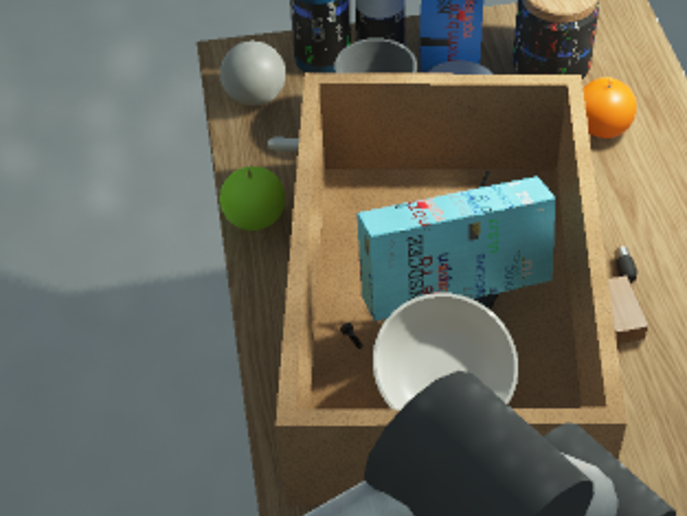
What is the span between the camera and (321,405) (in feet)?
3.60

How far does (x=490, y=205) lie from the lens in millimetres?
1065

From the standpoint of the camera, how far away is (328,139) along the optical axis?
1.24 metres

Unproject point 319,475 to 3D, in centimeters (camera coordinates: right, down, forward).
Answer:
(-1.8, 16.8, 100.4)

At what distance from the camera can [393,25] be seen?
1.33 metres

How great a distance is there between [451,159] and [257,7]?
60.54 inches

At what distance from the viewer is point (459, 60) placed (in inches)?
52.35

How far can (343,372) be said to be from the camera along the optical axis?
1.12 m

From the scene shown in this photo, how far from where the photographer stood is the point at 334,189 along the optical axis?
1251 millimetres

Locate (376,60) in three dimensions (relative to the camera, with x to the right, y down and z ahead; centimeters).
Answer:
(3.3, -20.1, 128.5)

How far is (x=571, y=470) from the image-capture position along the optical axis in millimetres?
630

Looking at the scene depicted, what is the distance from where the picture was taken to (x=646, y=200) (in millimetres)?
1231

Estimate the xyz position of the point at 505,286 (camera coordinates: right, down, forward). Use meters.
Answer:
(0.142, 0.025, 1.107)
